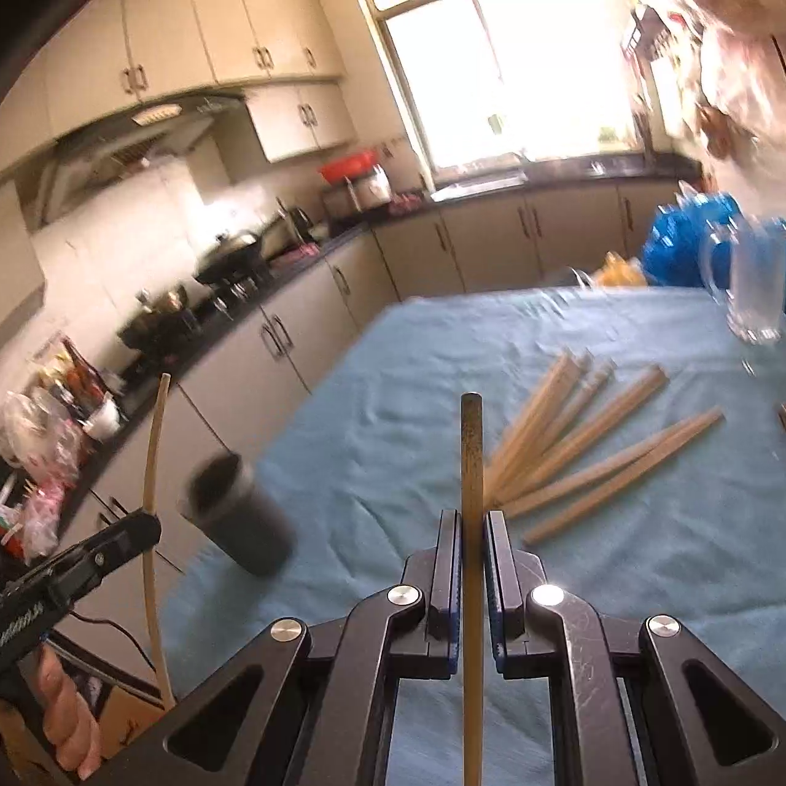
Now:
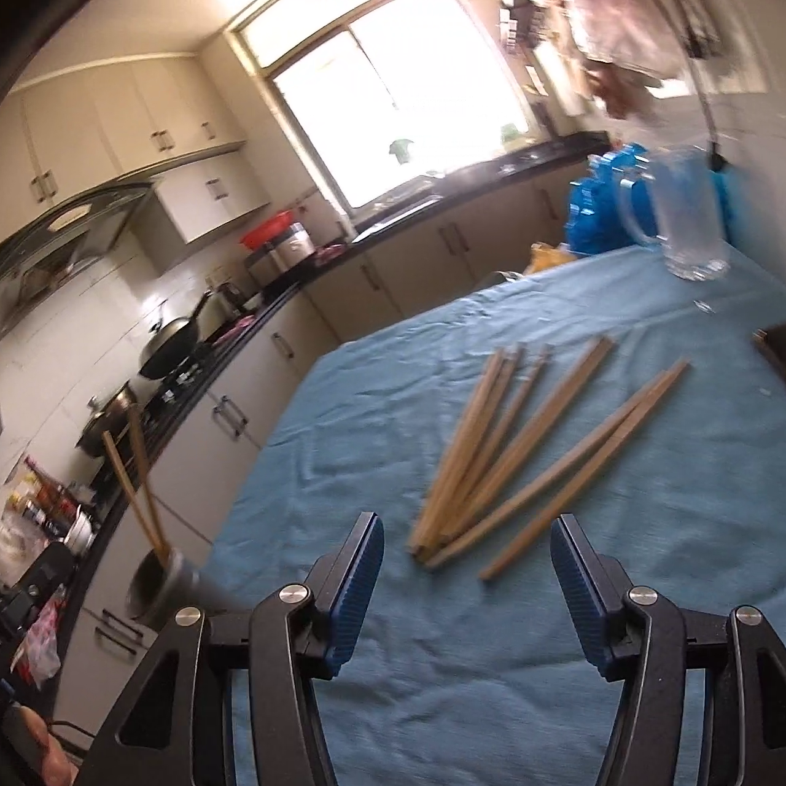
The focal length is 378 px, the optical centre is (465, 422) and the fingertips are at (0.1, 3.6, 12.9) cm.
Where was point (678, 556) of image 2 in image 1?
[676, 562]
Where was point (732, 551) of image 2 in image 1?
[716, 571]
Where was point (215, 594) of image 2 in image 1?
[269, 507]
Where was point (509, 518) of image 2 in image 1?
[555, 500]
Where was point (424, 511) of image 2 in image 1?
[483, 476]
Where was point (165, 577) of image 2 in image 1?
[229, 486]
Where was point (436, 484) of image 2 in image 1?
[496, 456]
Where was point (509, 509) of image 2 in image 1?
[556, 493]
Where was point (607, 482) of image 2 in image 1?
[637, 492]
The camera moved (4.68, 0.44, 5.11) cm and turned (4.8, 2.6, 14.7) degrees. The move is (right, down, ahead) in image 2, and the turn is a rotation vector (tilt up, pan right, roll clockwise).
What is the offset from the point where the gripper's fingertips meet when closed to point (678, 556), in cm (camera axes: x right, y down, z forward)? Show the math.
In image 1: (676, 562)
Lens distortion: too large to triangulate
Depth ≈ 17.8 cm
Right of the camera ≈ 12.0 cm
Down from the camera ≈ 7.5 cm
From the fingertips = (right, down, depth) - fingertips = (12.0, 7.5, 17.8) - (0.1, 3.6, 12.9) = (11.9, 3.9, 4.9) cm
Between the fingers? no
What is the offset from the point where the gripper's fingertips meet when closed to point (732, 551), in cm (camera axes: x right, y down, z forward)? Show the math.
In image 1: (716, 571)
Lens distortion: too large to triangulate
Depth ≈ 16.1 cm
Right of the camera ≈ 14.8 cm
Down from the camera ≈ 7.1 cm
From the fingertips = (right, down, depth) - fingertips = (14.8, 7.1, 16.1) - (0.1, 3.6, 12.9) = (14.7, 3.5, 3.2) cm
Between the fingers? no
